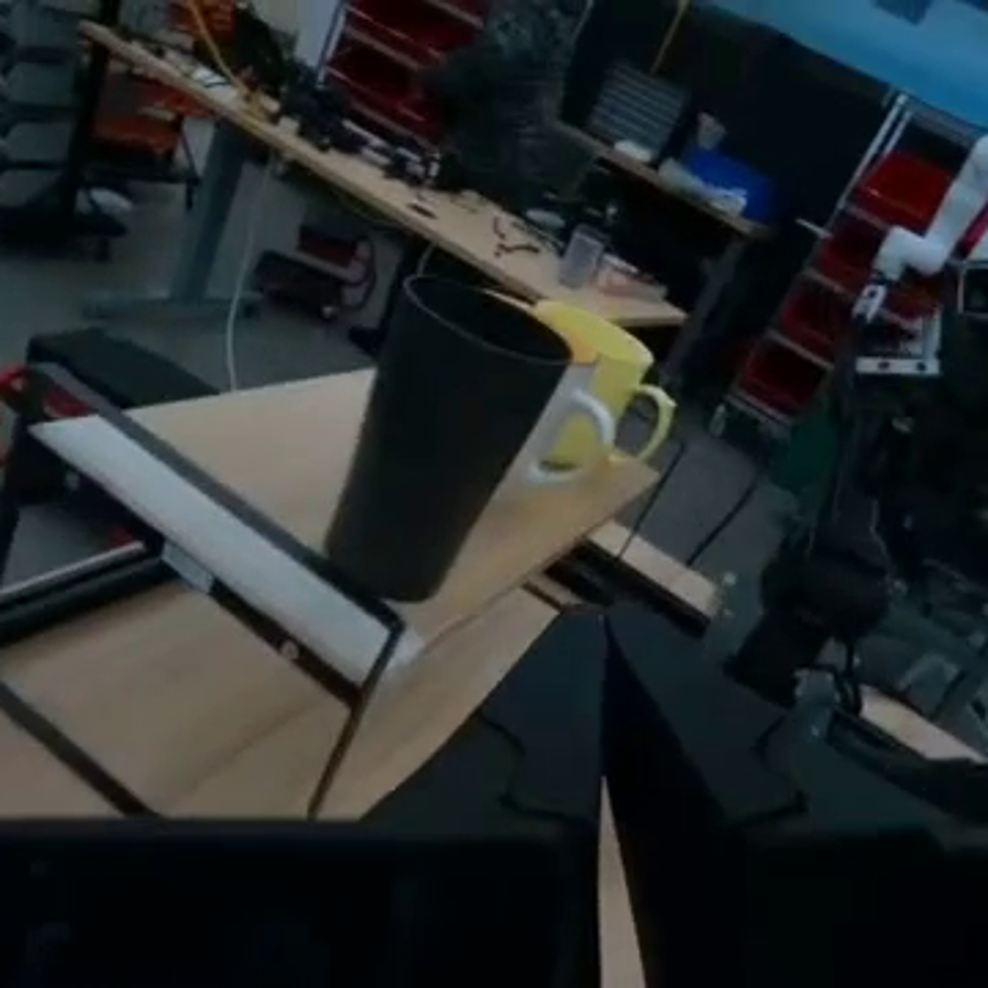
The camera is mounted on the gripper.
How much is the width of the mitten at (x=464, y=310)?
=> No mitten in view, so I can't say.
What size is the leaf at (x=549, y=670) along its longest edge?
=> I can't see the leaf here.
